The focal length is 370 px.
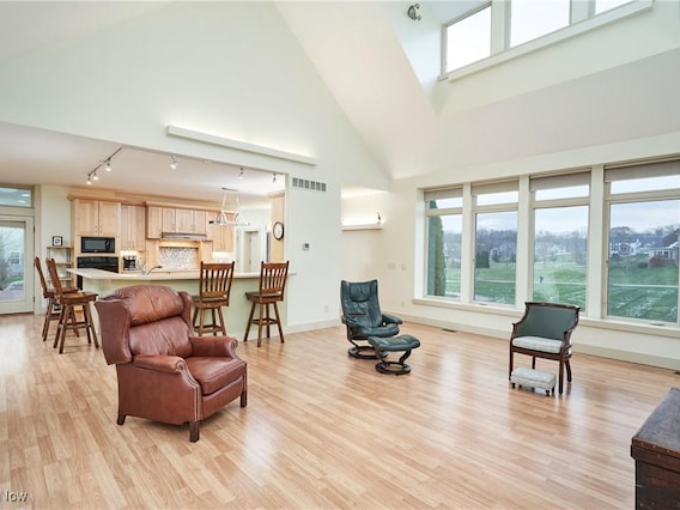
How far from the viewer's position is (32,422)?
2923 millimetres

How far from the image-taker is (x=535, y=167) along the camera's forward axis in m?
5.73

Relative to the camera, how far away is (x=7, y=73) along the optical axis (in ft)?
12.1

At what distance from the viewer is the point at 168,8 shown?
4.63m

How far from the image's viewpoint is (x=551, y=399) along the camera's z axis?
355cm

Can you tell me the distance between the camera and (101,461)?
239cm

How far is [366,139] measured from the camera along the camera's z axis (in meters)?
7.15

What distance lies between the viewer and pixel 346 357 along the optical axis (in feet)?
16.1

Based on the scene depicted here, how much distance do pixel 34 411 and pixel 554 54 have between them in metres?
6.72

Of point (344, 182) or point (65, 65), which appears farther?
point (344, 182)

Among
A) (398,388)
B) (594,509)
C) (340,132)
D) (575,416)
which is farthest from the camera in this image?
(340,132)

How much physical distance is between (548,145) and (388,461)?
512 cm

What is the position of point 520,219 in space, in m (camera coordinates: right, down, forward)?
(3.01, -0.59, 6.07)

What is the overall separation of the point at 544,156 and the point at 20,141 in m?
7.15

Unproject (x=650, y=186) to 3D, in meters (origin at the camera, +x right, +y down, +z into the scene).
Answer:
(4.20, -0.93, 4.89)

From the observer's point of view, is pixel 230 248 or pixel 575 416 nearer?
pixel 575 416

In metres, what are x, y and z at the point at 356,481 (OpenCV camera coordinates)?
(0.10, 1.38, 2.22)

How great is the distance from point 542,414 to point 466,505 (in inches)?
63.5

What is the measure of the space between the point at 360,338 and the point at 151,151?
3619 mm

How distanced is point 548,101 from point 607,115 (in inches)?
28.9

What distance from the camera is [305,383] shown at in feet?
12.8

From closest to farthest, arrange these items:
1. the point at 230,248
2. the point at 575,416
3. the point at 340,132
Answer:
1. the point at 575,416
2. the point at 340,132
3. the point at 230,248

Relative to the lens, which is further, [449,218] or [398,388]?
[449,218]
